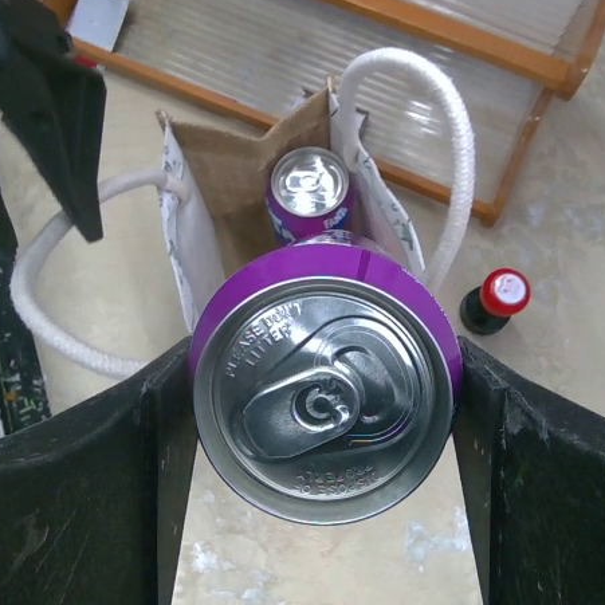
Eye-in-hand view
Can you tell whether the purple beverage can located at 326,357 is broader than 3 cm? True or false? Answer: True.
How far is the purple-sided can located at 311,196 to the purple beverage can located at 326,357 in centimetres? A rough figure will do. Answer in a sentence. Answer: The Euclidean distance from the purple-sided can located at 311,196 to the purple beverage can located at 326,357 measures 27 cm.
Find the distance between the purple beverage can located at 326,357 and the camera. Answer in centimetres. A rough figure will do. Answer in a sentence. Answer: In this image, the depth of the purple beverage can located at 326,357 is roughly 11 cm.
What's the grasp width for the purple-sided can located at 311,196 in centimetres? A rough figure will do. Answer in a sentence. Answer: The real-world width of the purple-sided can located at 311,196 is close to 6 cm.
